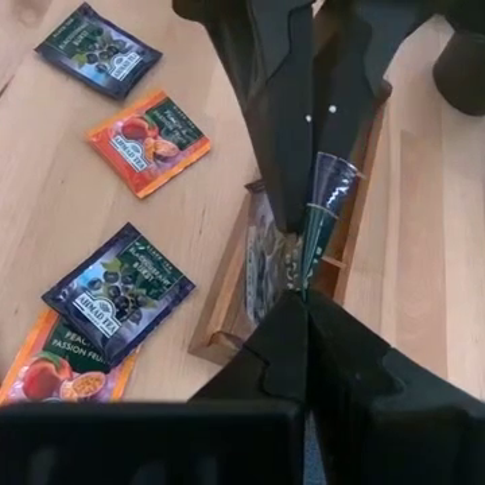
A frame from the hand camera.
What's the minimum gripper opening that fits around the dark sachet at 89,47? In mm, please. About 75 mm.
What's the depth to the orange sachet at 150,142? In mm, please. Somewhere near 336 mm.
